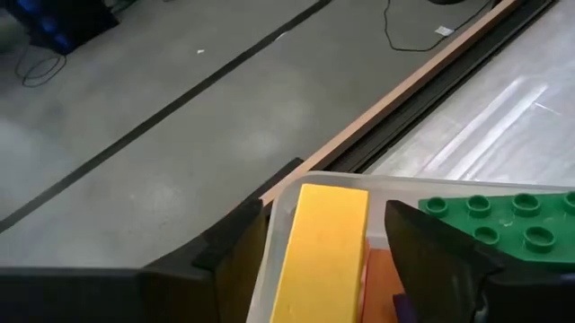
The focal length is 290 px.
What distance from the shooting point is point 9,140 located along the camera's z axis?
169.2 centimetres

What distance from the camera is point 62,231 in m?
1.29

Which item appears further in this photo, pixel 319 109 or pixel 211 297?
pixel 319 109

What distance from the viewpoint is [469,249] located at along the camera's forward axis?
6.6cm

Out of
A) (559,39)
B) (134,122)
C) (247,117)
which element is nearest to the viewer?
(559,39)

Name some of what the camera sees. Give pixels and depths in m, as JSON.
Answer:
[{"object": "long yellow block", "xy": [321, 256], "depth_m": 0.111}]

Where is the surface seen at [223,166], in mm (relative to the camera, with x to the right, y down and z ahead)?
(-296, 7, 1293)

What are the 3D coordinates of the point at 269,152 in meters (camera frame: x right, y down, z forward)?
(-0.088, -0.056, 1.283)

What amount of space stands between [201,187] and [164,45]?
115.3 centimetres

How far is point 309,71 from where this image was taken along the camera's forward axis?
1.49 m

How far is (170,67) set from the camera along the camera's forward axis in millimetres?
1740

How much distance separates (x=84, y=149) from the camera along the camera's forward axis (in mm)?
1533

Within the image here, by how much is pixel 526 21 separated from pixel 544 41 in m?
0.02

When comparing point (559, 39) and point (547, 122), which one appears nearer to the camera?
point (547, 122)

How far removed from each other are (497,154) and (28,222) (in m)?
1.82

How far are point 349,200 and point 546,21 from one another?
0.892ft

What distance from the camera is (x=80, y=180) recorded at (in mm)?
1424

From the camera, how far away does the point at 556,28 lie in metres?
0.24
